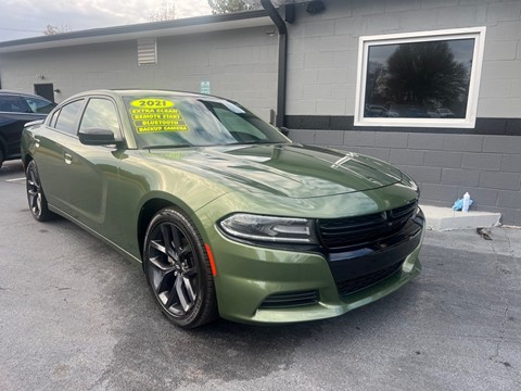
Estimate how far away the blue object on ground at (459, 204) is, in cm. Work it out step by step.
Endpoints: (453, 204), (472, 205)
True size ≈ 26.2 cm
Size in the image = √((472 - 453)² + (205 - 204)²) = 19 px
Focal length ≈ 400 px
Depth = focal length × true size / size in the image = 400 × 26.2 / 19 = 551.6 cm
